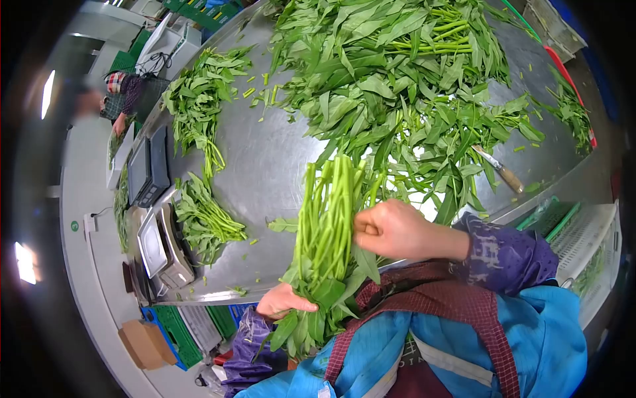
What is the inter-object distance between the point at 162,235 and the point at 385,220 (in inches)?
32.36

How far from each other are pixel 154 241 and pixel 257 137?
62.5 centimetres

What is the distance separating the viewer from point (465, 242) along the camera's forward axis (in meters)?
0.191

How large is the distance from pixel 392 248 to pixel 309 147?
13.79 inches

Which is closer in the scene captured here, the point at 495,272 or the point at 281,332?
the point at 495,272

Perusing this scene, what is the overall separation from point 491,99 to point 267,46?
26.73 inches

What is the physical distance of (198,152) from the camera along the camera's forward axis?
25.32 inches

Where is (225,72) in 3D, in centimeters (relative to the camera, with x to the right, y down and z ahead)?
(-36.1, -47.5, 57.2)

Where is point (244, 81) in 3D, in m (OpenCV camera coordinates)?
(-0.266, -0.404, 0.554)

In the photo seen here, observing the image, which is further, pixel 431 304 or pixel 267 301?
pixel 267 301

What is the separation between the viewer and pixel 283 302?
0.281 m

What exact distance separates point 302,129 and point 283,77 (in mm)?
193

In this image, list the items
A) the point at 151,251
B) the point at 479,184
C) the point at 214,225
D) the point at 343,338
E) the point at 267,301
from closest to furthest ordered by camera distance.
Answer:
the point at 343,338, the point at 267,301, the point at 479,184, the point at 214,225, the point at 151,251

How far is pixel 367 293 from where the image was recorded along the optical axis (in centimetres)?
36.8

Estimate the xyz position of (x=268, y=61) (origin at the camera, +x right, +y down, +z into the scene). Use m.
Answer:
(-0.176, -0.449, 0.521)

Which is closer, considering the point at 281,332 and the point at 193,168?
the point at 281,332

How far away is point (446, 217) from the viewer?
1.254 ft

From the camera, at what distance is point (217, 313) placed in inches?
53.74

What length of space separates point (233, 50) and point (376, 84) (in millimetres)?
588

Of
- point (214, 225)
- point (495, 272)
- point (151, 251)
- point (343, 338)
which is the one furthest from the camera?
point (151, 251)

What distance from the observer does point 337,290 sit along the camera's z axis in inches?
9.66

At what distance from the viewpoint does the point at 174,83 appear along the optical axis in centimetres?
50.5

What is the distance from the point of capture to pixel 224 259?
60.7 centimetres
